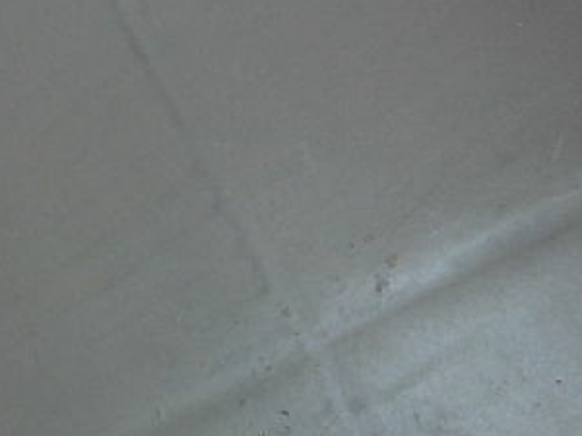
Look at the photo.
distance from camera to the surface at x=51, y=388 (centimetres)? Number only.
46.3
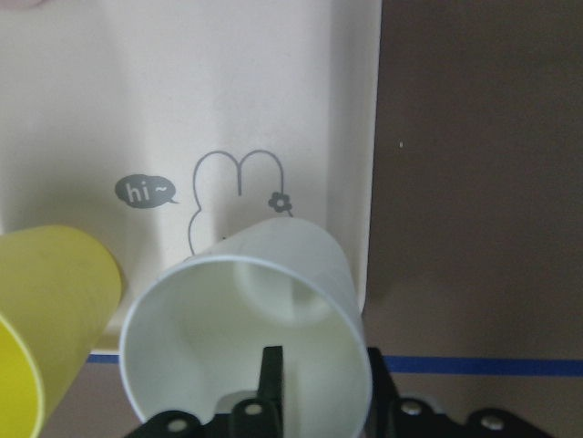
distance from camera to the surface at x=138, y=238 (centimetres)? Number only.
20.4
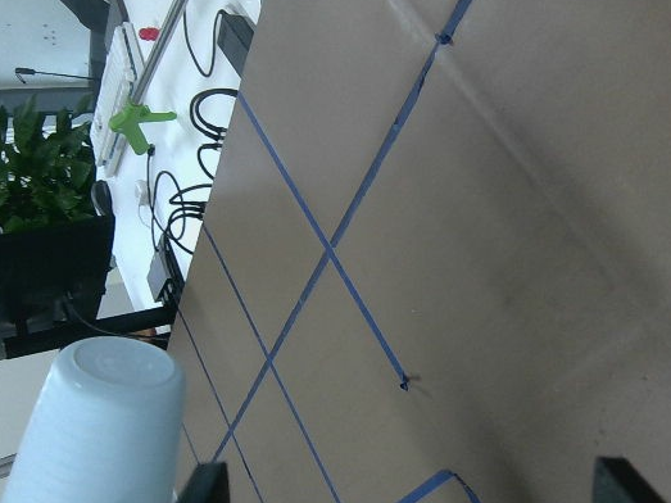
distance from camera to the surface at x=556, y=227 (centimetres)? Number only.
38.1
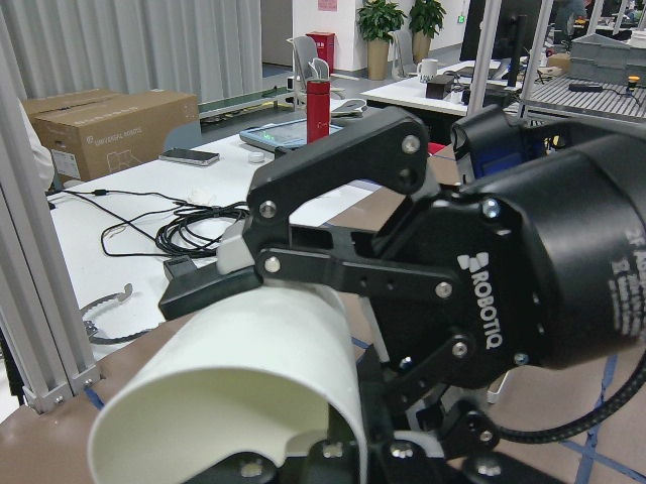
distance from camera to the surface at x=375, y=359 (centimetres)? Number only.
18.5
